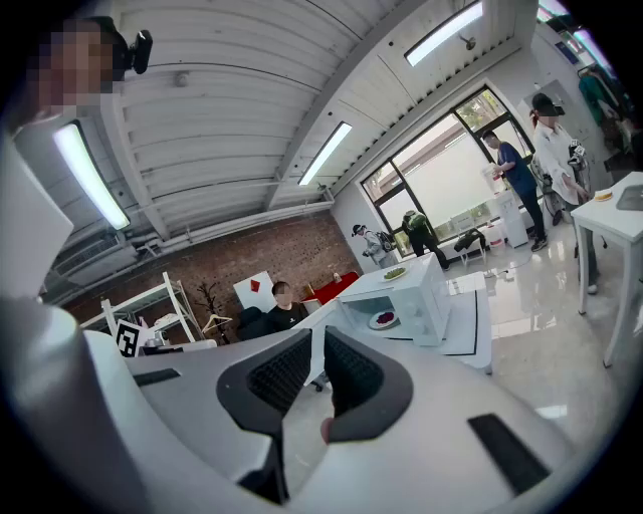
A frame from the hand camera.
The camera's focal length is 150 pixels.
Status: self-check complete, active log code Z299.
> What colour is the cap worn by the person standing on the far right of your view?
The cap is black.
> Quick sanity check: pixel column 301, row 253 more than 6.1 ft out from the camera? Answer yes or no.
Yes.
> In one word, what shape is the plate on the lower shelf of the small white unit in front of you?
Round
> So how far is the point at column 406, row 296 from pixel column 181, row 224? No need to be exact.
~11 ft
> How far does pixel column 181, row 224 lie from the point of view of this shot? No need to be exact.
It's roughly 7 ft from the lens.
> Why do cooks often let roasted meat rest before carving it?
Resting lets the juices settle back through the meat, so less runs out when it is cut.
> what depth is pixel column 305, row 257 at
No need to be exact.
It's roughly 11 ft from the lens.
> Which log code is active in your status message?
Log code Z299.
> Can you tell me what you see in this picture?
I see a bright room with a brick wall, white furniture and several people, viewed past the dark jaws of my gripper.
